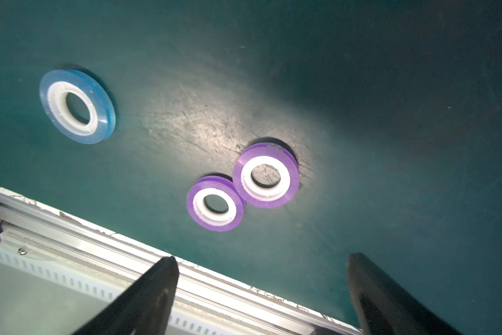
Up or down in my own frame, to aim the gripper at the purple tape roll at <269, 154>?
up

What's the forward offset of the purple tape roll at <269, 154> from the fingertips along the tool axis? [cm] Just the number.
7.2

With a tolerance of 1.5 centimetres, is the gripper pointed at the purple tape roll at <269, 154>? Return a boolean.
False

